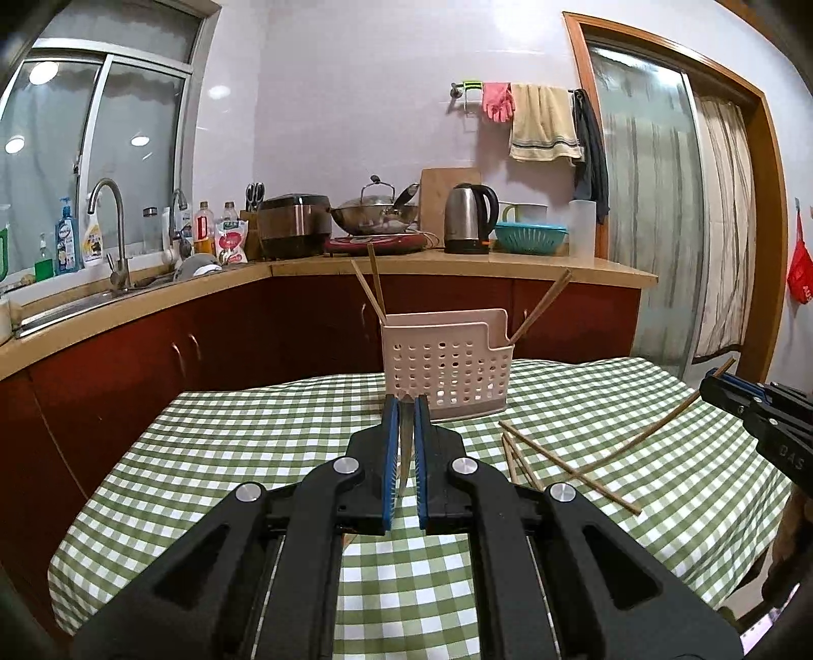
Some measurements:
The camera is separated from the wooden chopstick at (565, 275) by 36 cm.
The camera is separated from the kettle at (470, 221) by 92 cm.
The camera is separated from the perforated basket at (452, 358) by 40 cm.
The perforated basket at (452, 358) has a width of 18 cm.
